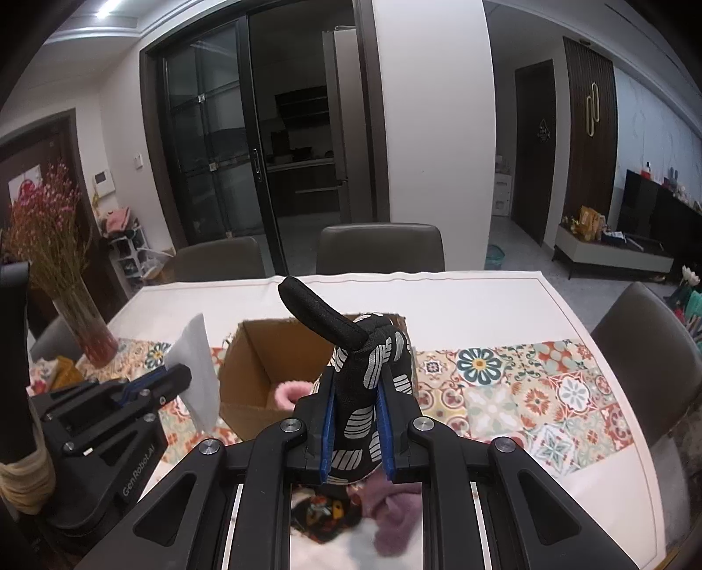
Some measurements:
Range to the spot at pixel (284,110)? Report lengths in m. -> 2.859 meters
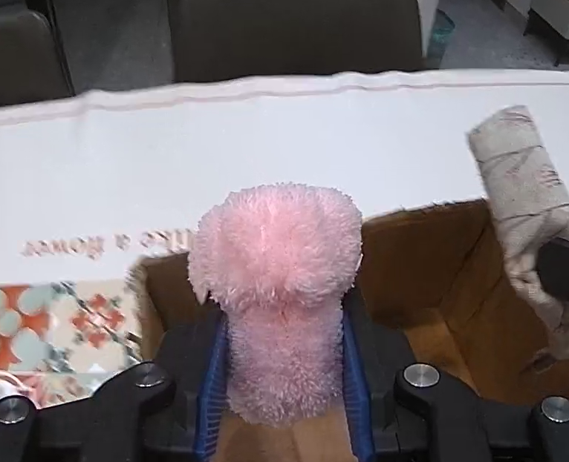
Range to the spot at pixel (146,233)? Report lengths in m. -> 0.443 meters
